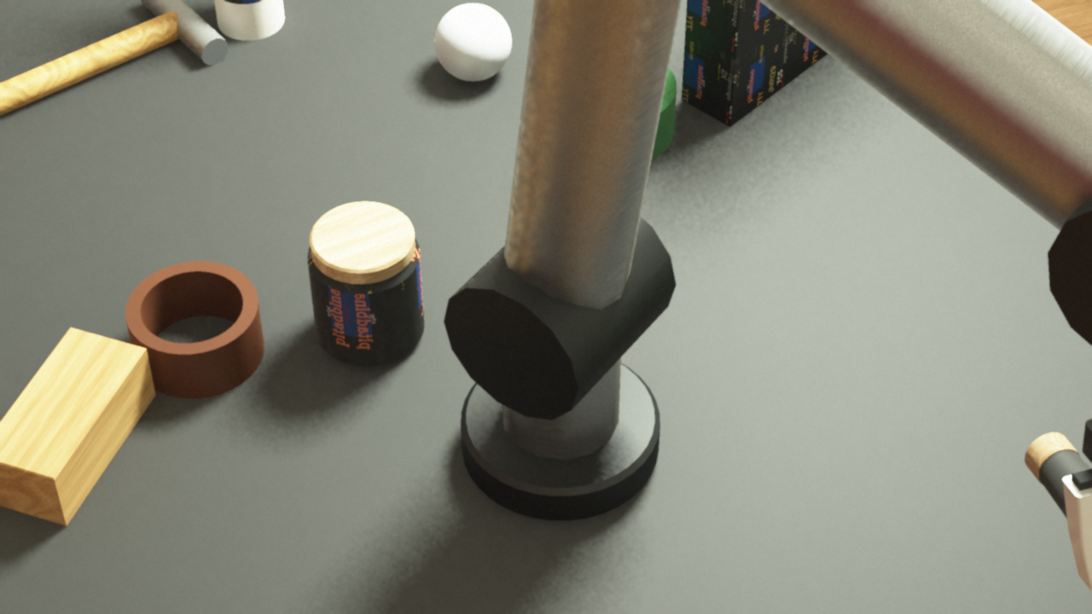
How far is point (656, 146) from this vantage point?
5.605 feet

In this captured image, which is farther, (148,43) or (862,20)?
(148,43)

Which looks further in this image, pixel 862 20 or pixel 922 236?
pixel 922 236

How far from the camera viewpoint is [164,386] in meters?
1.524

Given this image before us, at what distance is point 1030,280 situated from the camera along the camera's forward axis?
161.4 cm

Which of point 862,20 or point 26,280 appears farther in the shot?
point 26,280

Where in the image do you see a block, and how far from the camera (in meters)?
(71,424), 1.440 meters

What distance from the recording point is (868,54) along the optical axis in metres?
1.053

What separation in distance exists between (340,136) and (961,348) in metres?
0.550

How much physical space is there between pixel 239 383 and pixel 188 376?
0.140ft

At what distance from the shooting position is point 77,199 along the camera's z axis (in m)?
1.683

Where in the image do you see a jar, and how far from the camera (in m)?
[366,284], 1.488 m

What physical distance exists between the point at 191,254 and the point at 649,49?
589 millimetres

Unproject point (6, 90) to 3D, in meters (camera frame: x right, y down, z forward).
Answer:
(-0.459, -0.184, 1.745)

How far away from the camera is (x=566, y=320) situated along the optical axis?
4.324ft

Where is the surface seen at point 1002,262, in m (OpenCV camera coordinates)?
(0.362, -0.036, 1.629)

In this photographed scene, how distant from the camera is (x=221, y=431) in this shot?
4.935ft

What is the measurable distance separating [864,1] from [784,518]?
50.7 cm

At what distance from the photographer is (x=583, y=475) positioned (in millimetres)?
1428
